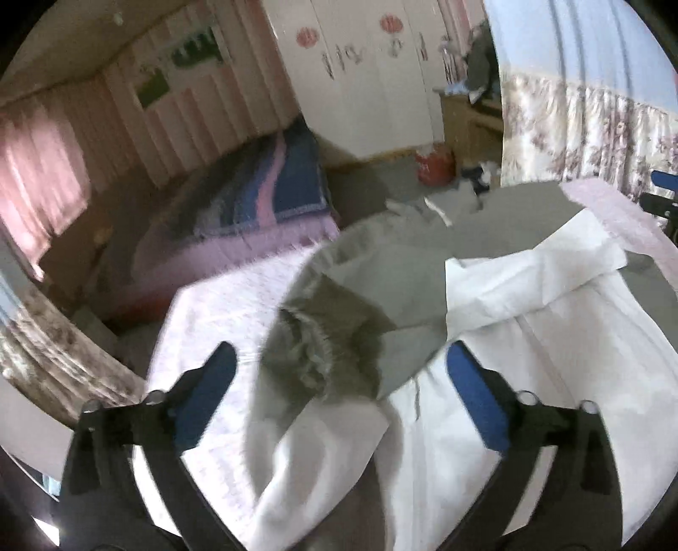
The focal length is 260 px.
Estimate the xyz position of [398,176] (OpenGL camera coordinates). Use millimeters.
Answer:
(516, 824, -2122)

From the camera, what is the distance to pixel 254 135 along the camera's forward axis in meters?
2.604

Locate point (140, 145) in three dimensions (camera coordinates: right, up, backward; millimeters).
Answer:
(-2481, 1587, -2286)

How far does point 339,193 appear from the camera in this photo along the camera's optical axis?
213.6cm

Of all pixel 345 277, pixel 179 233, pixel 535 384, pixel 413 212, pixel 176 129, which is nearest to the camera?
pixel 535 384

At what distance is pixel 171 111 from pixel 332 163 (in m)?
2.065

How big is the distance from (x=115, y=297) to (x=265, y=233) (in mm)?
1244

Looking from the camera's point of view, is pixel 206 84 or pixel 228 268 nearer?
pixel 228 268

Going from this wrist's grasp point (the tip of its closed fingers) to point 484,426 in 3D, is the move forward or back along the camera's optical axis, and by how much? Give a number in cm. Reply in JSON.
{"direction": "back", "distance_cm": 6.2}

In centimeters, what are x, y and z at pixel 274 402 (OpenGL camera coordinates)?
(-5.5, -11.1, -19.8)

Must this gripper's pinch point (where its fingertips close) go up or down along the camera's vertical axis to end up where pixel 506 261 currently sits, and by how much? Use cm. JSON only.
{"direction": "up", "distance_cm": 4.6}

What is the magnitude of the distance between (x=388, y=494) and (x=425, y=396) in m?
0.099

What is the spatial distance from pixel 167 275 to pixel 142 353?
650mm

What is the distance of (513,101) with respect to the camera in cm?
35.7

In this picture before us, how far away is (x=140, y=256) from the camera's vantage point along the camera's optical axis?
126.8 centimetres

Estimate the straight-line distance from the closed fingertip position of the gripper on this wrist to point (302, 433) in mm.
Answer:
104

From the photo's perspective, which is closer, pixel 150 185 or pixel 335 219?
pixel 335 219

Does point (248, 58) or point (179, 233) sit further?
point (248, 58)

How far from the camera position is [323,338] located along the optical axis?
0.215 metres

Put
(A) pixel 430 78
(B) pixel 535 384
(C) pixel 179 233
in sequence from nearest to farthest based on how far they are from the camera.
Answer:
(B) pixel 535 384 → (C) pixel 179 233 → (A) pixel 430 78

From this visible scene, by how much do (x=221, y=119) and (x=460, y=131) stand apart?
247.4 cm

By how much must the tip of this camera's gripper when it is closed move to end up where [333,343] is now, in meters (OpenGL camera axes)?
(-0.004, -0.026, -0.088)

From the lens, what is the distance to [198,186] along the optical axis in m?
1.799

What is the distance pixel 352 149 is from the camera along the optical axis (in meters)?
2.332

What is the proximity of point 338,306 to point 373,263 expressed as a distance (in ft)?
0.222

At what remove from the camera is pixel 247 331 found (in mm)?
344

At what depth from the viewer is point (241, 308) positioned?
381 millimetres
